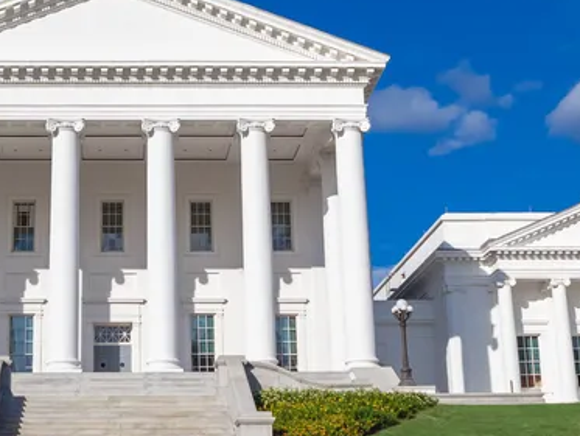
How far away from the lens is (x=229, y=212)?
46.4 metres

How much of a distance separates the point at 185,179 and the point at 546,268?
54.3 ft

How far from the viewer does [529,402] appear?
39.0 metres

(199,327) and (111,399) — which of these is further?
(199,327)

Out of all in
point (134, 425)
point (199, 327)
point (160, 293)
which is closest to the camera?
point (134, 425)

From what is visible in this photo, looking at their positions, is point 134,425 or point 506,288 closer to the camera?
point 134,425

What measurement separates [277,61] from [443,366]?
17.3 m

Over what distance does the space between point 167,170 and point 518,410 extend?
14260mm

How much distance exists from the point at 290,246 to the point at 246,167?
695 centimetres

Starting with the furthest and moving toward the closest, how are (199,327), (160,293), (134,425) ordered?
1. (199,327)
2. (160,293)
3. (134,425)

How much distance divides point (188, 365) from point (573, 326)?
18.2m

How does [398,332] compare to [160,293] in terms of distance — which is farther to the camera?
[398,332]

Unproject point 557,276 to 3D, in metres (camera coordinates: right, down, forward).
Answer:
(11.52, 2.50, 51.12)

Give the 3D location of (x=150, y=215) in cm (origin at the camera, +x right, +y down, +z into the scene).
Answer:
(-500, -9, 3921)

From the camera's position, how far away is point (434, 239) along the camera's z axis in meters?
56.2

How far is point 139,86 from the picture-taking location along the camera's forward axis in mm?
40075

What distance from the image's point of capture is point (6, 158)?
44.6 meters

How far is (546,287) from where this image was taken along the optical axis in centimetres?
5159

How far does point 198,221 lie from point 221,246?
5.12ft

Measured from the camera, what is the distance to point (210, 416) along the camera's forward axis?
30.6 meters

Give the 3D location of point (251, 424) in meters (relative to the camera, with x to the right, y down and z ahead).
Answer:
(-1.03, 5.15, 28.18)

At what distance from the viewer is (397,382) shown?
1504 inches

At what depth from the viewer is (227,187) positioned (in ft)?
153
